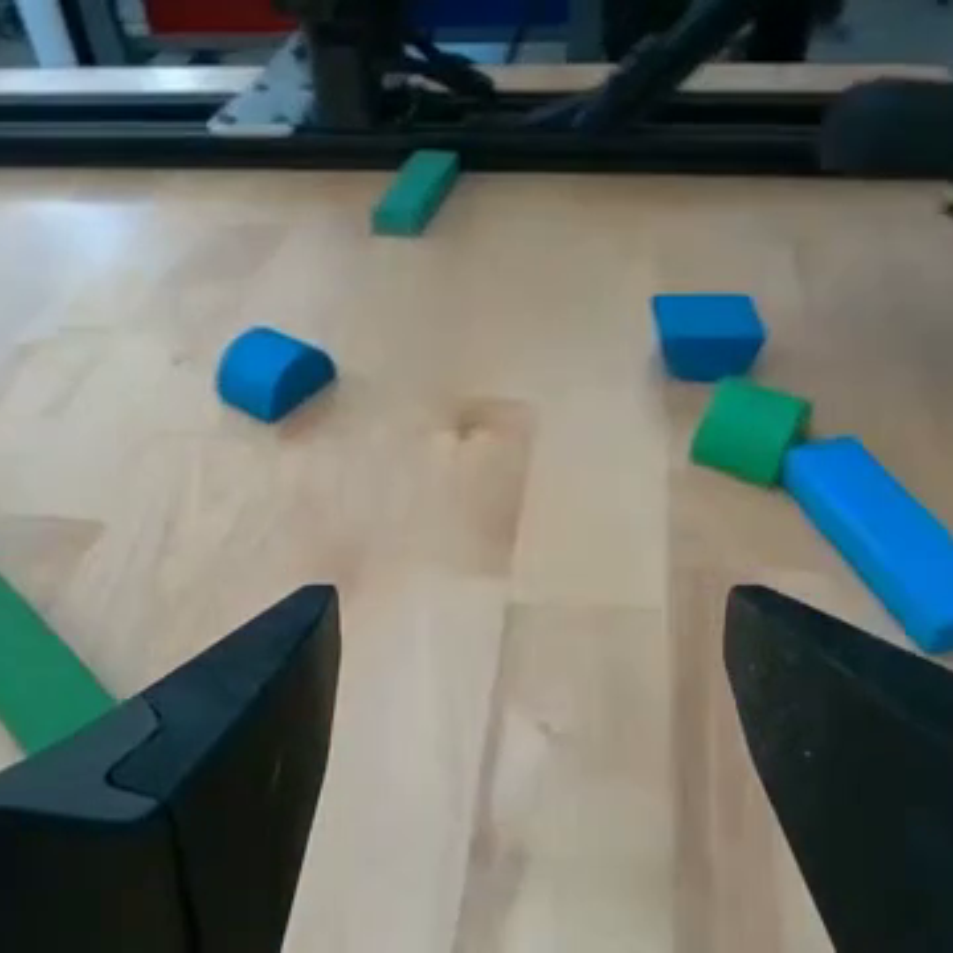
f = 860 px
If you walked around to the far side and faced the camera, would the blue block at x=930, y=581 be on your right or left relative to the green block at x=43, y=692? Answer in JSON. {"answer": "left"}
To find the blue block at x=930, y=581 in the image after spotting the green block at x=43, y=692, should I look left or right? Answer in JSON. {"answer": "right"}
